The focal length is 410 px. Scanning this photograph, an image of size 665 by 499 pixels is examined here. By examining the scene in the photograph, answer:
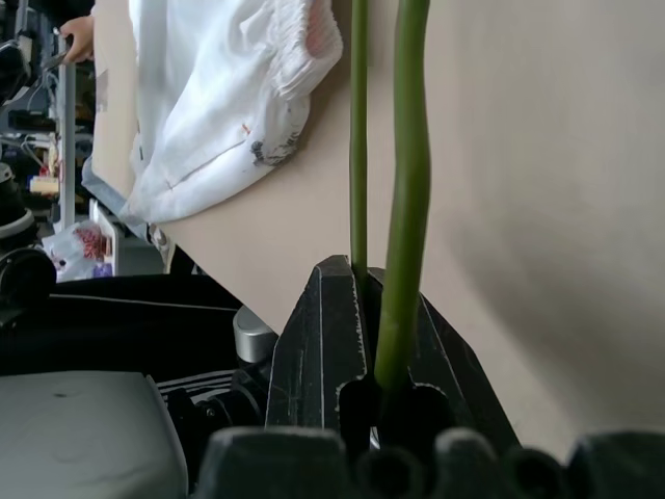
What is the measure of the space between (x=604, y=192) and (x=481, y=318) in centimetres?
4.7

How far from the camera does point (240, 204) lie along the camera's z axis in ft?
0.730

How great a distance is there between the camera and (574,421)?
103mm

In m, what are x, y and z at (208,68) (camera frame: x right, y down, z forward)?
(-0.064, -0.097, 0.222)

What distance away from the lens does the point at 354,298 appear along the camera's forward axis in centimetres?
7.2

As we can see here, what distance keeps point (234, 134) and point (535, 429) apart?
7.09 inches

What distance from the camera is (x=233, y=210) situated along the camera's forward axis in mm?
229

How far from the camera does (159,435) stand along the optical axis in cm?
30.4

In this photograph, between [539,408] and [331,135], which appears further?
[331,135]

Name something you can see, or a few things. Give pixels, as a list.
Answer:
- wire [407, 155]

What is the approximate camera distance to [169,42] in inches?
11.52

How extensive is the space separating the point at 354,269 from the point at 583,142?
0.067 metres

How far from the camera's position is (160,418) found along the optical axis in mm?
323

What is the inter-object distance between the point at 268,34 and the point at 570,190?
0.131 m

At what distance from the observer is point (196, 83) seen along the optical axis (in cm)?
23.8

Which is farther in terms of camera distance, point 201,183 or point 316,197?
point 201,183

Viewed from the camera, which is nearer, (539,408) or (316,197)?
(539,408)

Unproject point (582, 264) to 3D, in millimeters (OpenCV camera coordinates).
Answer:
(64, 4, 102)
